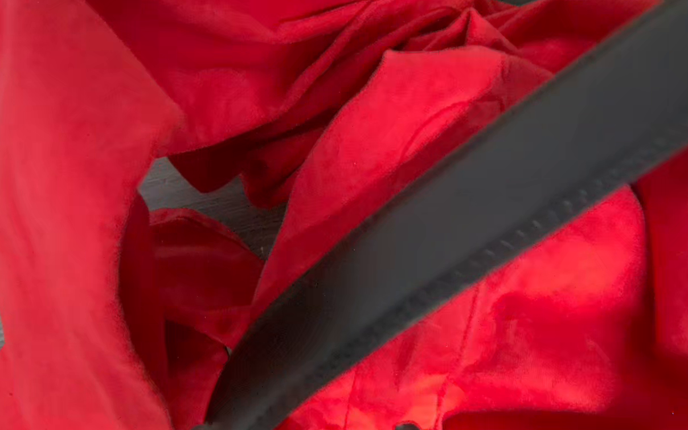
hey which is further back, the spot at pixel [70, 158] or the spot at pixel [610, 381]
spot at pixel [610, 381]

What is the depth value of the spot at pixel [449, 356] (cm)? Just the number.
14.1

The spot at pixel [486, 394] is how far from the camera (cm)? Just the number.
14.6

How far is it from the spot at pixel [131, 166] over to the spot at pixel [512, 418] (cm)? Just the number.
15.1

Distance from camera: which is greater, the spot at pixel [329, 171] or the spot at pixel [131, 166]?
spot at pixel [329, 171]

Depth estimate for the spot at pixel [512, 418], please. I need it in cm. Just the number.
14.7

